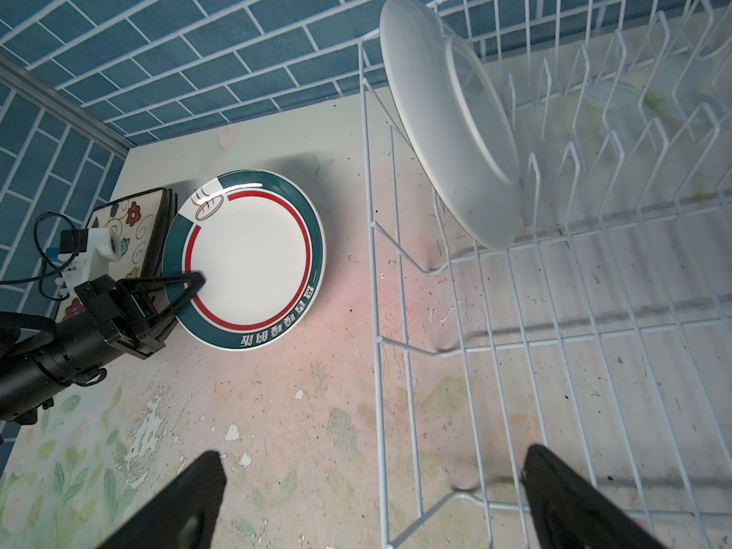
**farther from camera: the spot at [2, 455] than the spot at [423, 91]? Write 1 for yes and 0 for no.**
1

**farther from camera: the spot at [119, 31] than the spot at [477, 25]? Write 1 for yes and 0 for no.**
1

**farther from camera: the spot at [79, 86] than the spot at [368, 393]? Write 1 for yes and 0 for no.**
1

